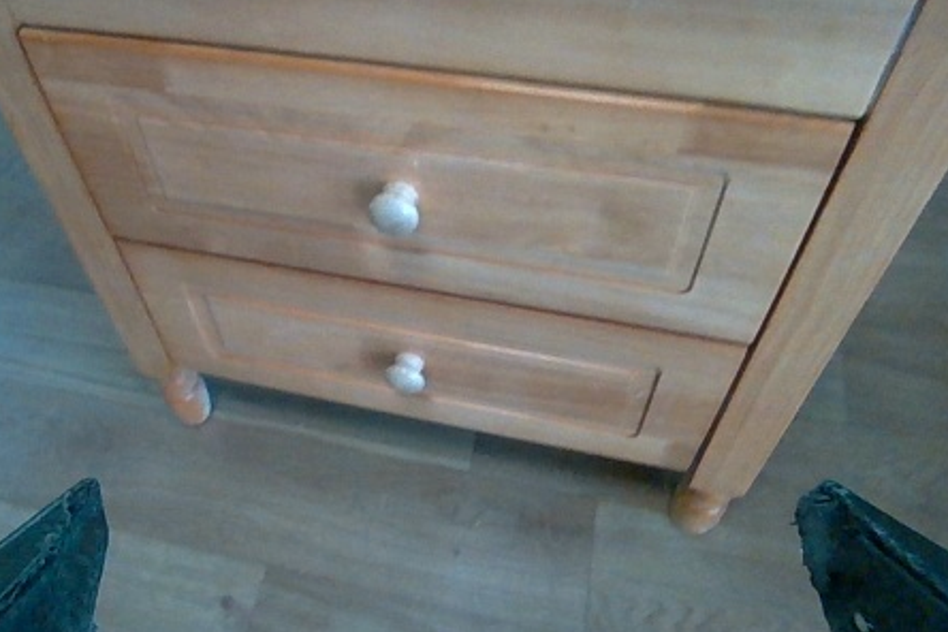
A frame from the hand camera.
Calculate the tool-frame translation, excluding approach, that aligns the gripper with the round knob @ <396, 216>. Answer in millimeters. right: 3 mm, down: 95 mm
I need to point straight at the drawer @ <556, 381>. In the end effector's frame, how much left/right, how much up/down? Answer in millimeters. right: 103 mm, down: 225 mm
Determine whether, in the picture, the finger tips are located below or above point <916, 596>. above
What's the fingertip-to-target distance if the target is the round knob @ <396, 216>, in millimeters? 315 mm
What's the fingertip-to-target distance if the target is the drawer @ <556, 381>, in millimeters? 429 mm
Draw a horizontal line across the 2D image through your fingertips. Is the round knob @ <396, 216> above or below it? above
